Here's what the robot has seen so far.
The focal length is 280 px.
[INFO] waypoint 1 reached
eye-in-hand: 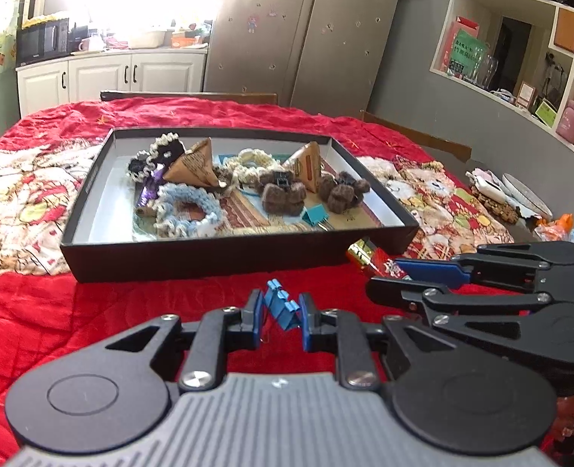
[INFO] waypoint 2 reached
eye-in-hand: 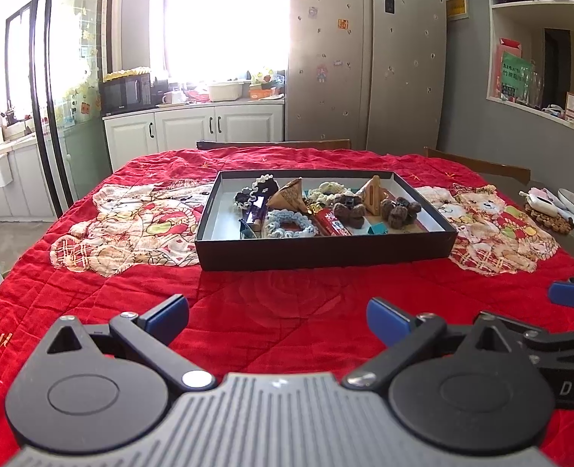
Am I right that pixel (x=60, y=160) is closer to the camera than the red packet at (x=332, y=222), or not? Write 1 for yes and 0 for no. 0
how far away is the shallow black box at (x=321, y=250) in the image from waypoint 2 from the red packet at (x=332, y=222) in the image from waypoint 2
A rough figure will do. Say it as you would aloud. Six centimetres.
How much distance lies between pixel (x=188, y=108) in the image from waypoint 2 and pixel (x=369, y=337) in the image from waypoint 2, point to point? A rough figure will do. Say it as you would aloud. One hundred eighty-nine centimetres.
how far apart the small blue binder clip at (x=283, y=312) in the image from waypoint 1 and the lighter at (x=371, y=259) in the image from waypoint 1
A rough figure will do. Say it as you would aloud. Eight centimetres.
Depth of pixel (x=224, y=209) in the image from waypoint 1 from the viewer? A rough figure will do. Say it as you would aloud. Twenty-seven centimetres.
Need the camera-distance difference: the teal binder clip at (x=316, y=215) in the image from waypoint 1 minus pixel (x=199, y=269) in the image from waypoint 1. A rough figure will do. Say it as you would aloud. Eight centimetres.
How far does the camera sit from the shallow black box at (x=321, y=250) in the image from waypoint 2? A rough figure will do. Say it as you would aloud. Thirty-one centimetres.
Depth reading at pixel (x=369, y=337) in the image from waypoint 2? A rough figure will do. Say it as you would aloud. Twenty-four centimetres.
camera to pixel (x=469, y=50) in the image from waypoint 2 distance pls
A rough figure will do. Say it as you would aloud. One hundred six centimetres.
